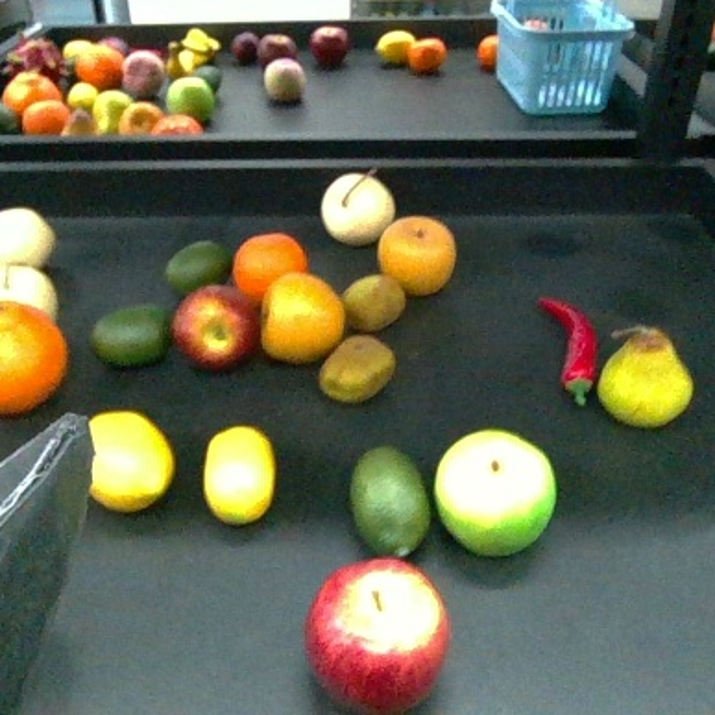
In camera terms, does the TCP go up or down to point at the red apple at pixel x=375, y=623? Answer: Down.
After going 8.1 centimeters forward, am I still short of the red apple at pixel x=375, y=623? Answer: Yes.
